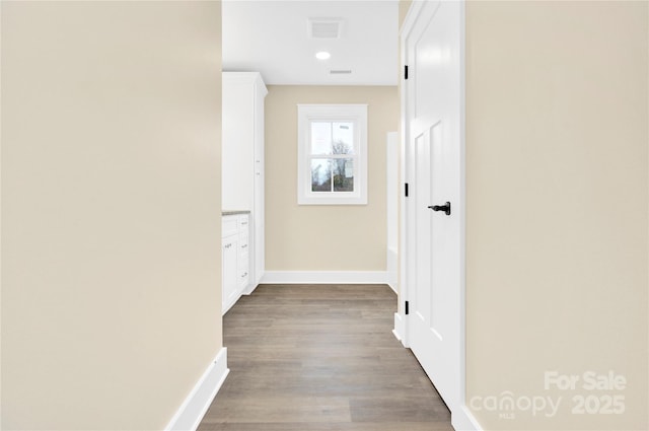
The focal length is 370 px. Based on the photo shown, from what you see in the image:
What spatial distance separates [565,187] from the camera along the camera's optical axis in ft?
2.62

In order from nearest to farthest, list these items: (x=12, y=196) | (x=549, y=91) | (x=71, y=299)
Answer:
(x=12, y=196), (x=71, y=299), (x=549, y=91)

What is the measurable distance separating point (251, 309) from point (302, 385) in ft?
4.92

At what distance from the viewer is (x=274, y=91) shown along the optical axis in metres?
4.43

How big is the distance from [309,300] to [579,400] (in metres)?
2.84

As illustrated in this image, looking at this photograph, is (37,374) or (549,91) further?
(549,91)

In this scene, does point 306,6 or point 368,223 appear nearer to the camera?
point 306,6

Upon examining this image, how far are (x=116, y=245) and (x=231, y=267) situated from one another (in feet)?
7.24

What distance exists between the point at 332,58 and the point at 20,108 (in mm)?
3381

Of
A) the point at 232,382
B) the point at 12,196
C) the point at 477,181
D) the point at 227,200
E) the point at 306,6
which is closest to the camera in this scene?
the point at 12,196

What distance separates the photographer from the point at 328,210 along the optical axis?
4.47m

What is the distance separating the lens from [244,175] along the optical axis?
3.89 meters

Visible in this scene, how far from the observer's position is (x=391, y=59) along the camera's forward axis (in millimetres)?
3658

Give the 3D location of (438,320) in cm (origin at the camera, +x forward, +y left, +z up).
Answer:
(168, -51, -47)

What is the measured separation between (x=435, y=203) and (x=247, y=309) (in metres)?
2.02

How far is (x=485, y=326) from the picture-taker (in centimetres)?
120

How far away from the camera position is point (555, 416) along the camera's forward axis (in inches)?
33.4

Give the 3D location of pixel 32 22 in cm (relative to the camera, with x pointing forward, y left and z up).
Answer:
(64, 50, 33)

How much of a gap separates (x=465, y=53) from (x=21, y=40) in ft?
4.22

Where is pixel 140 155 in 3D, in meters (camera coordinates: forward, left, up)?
(1.00, 0.49, 0.16)

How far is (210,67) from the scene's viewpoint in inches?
63.6

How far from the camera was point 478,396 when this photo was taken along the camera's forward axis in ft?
4.08

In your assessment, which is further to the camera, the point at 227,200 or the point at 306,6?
the point at 227,200
